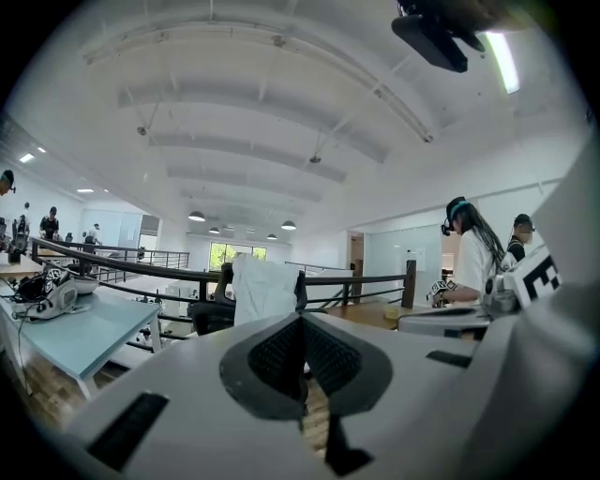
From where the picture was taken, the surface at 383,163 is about 277.8 cm away.
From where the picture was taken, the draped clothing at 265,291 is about 34.4 cm away.
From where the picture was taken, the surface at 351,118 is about 198.4 cm away.
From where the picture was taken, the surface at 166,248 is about 454.3 cm away.
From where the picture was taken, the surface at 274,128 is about 244.9 cm away.
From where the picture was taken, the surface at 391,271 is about 416.3 cm away.
